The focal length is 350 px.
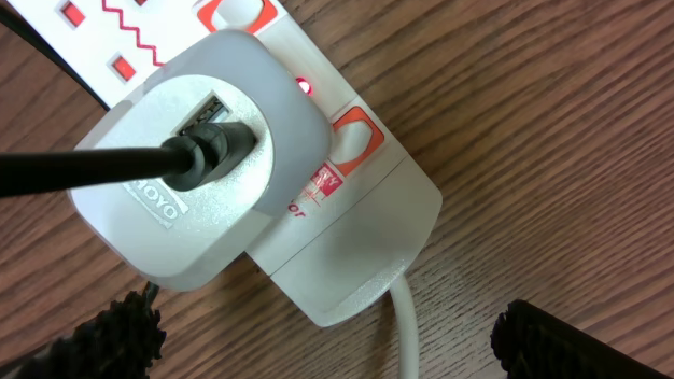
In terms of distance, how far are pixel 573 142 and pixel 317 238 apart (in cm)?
10.8

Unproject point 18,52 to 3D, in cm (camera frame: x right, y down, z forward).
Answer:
(-12.5, -5.4, 13.6)

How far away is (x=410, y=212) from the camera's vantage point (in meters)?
0.120

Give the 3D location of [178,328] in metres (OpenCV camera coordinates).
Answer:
(-0.071, 0.062, 0.155)

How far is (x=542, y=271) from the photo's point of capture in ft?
0.484

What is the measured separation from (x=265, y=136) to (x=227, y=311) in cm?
10.3

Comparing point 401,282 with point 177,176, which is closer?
point 177,176

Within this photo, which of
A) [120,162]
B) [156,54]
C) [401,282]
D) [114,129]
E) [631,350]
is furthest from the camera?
[631,350]

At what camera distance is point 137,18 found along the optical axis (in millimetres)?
108

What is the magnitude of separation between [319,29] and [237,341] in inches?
5.37

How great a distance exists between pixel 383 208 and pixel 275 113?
5.3 centimetres

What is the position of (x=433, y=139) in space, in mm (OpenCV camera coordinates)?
(38, -20, 138)

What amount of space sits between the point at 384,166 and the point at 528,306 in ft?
0.190

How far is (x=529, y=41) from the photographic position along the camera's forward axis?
0.433 ft

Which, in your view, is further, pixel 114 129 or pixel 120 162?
pixel 114 129

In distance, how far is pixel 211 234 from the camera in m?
0.086

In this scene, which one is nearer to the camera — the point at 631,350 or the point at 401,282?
the point at 401,282

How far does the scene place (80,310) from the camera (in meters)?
0.155

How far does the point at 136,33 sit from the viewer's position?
109mm

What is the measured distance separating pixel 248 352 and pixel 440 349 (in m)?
0.086

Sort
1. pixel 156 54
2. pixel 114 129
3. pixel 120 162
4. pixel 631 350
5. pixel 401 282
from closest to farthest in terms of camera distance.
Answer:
1. pixel 120 162
2. pixel 114 129
3. pixel 156 54
4. pixel 401 282
5. pixel 631 350

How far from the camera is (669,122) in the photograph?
5.37 inches

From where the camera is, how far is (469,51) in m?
0.133
